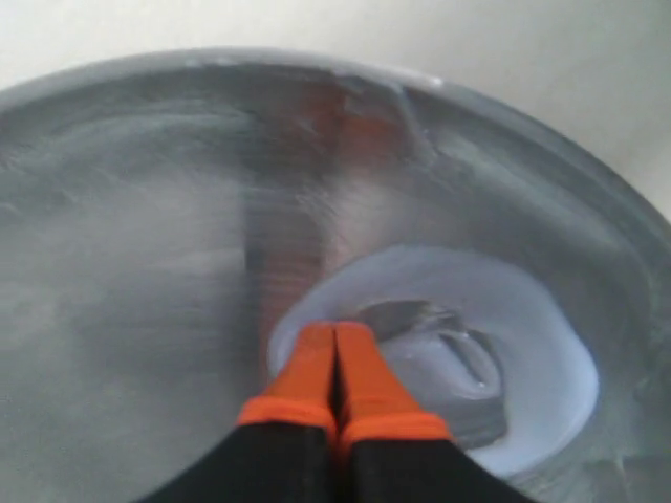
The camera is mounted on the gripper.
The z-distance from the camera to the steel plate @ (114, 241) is 4.5 inches.
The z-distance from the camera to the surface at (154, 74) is 4.2 inches.
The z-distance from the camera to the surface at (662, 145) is 4.8 inches.
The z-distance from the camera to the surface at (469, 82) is 4.5 inches.
